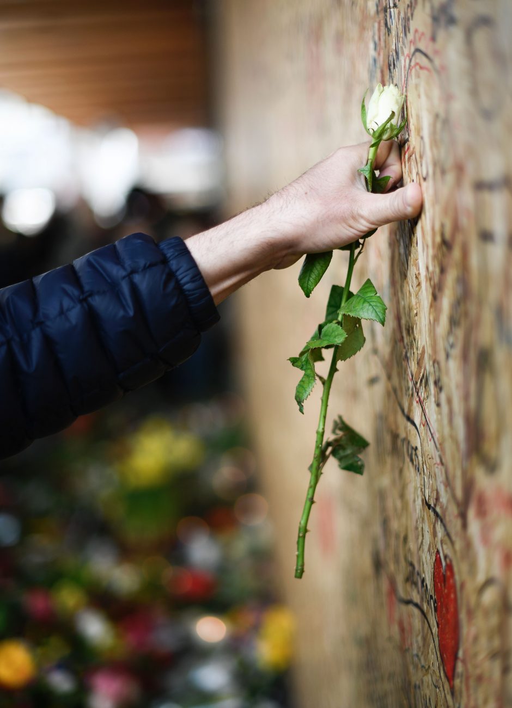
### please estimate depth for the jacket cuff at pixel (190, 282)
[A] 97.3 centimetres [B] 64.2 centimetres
[A] 97.3 centimetres

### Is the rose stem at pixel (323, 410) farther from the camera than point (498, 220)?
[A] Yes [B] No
[A] Yes

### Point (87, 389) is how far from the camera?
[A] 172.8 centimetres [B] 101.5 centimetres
[B] 101.5 centimetres

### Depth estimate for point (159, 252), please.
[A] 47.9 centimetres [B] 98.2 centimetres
[B] 98.2 centimetres

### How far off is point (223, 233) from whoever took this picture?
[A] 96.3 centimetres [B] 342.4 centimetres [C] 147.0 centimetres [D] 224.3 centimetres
[A] 96.3 centimetres

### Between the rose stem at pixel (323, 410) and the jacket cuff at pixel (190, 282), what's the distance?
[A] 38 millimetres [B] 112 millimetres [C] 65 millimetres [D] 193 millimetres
[D] 193 millimetres

